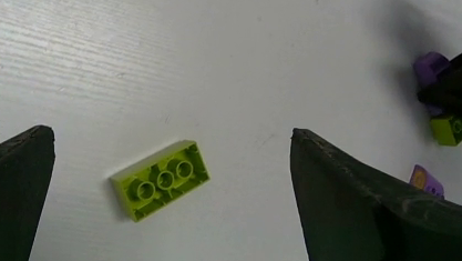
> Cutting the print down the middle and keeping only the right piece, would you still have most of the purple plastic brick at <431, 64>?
yes
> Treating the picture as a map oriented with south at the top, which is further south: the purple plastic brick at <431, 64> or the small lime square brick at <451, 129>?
the purple plastic brick
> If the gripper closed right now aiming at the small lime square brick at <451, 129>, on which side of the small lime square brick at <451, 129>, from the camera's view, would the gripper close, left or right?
left
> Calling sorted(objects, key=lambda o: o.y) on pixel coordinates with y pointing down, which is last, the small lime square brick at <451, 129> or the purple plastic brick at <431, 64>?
the small lime square brick
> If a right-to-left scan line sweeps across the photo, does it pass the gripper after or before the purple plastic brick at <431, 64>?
after
